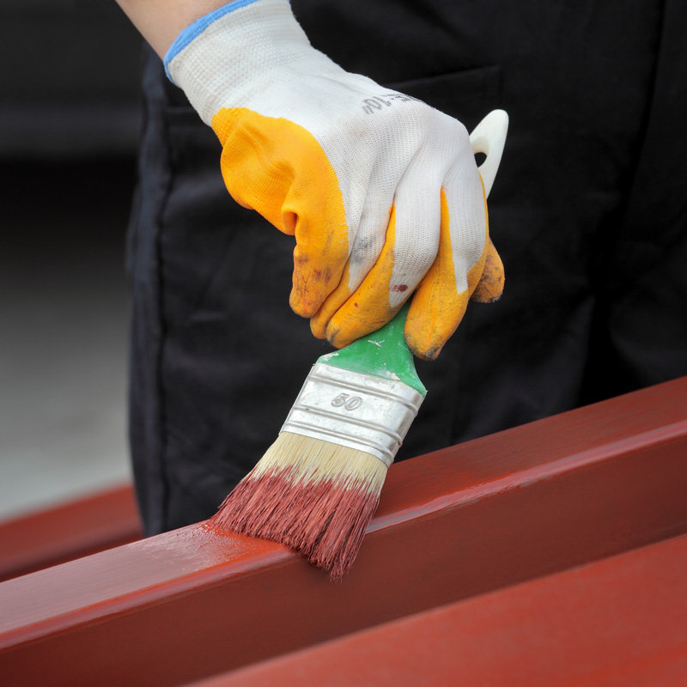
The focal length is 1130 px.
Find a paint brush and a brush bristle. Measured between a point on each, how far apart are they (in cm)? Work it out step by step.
Paint brush: pixel (342, 433), depth ≈ 47.7 cm
Brush bristle: pixel (308, 499), depth ≈ 47.3 cm
Offset in the image plane ≈ 3.1 cm
Depth offset = 47.7 − 47.3 = 0.4 cm
Straight-line distance = √(offset in the image plane² + depth offset²) = √(3.1² + 0.4²) = 3.1 cm
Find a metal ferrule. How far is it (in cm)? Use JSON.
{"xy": [354, 410], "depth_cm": 48.0}
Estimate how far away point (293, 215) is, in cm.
47.9
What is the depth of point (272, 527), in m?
0.457
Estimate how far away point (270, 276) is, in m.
0.654
